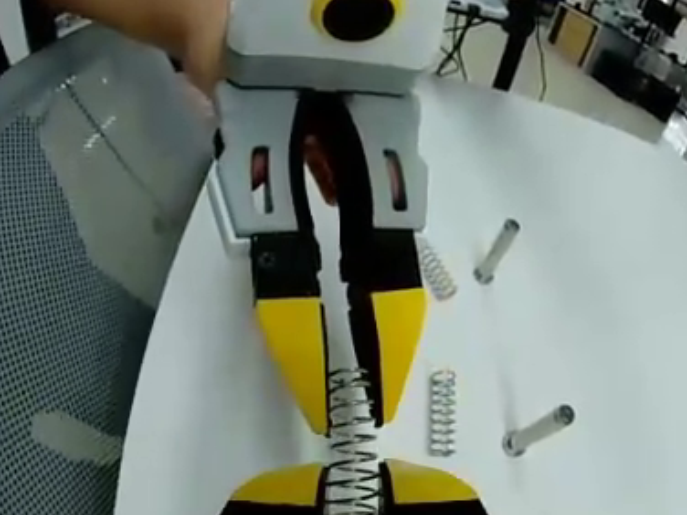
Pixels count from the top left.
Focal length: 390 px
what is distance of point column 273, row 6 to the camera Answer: 9.9 centimetres.
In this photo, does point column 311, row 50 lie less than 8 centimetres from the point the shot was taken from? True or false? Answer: False
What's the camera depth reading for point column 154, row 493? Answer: Depth: 16.0 centimetres.
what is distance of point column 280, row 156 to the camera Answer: I'd say 13.2 centimetres.
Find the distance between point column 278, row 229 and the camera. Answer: Somewhere near 12.6 centimetres.
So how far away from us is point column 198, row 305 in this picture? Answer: That's 24.4 centimetres.
